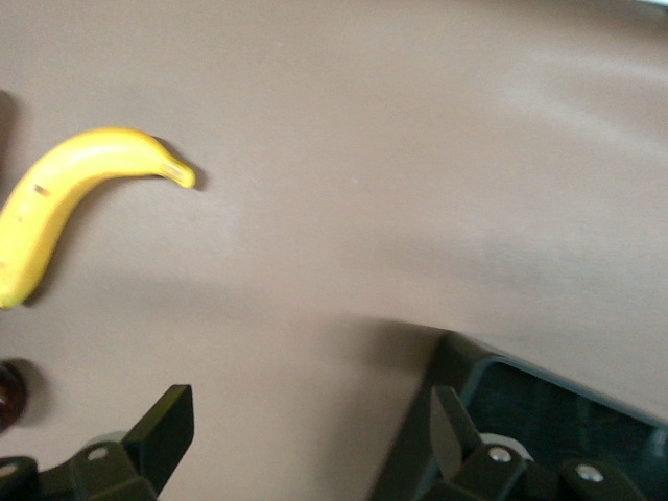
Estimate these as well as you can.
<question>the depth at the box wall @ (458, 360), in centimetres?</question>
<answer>The depth is 28.0 centimetres.</answer>
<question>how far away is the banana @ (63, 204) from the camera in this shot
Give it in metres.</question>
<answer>Roughly 0.312 metres.</answer>
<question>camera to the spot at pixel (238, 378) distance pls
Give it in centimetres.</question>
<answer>I'd say 35.0 centimetres.</answer>
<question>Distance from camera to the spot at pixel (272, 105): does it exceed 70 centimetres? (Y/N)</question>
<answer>N</answer>
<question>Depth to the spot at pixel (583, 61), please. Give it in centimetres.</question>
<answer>33.3 centimetres, roughly.</answer>
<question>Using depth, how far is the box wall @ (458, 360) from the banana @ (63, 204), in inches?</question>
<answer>About 12.6 inches apart.</answer>
